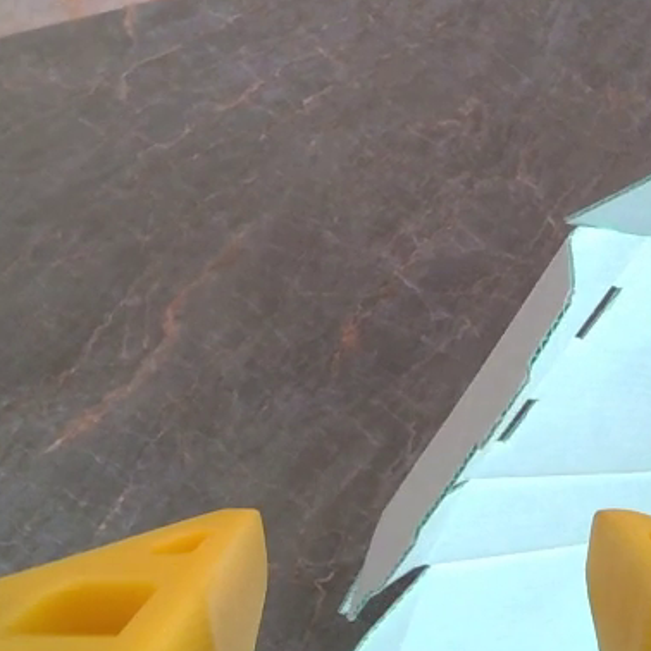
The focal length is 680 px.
Query: the sheet at (650, 391) less than 0.078 m from the end effector fingertips
Result: No.
